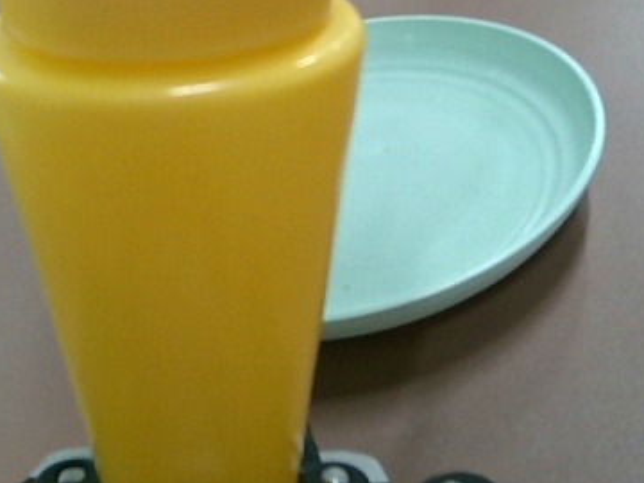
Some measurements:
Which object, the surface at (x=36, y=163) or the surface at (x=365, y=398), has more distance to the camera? surface at (x=365, y=398)
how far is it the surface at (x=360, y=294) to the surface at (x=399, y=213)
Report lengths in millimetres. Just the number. 43
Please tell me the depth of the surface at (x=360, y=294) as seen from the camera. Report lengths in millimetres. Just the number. 224
